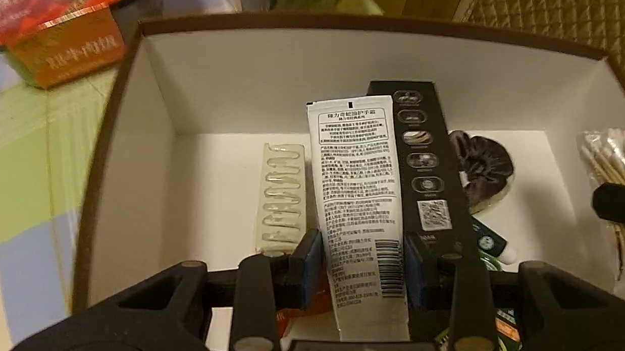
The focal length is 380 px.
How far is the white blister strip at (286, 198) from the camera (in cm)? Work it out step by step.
Physical size ≈ 2.7 cm
Opposite edges: (259, 197), (306, 200)
Size in pixels = √((306 − 259)² + (200 − 197)²) = 47 px
Depth = focal length × physical size / size in pixels = 380 × 2.7 / 47 = 21.8 cm
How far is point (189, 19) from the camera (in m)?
0.19
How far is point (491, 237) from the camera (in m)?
0.26
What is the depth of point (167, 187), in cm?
23.5
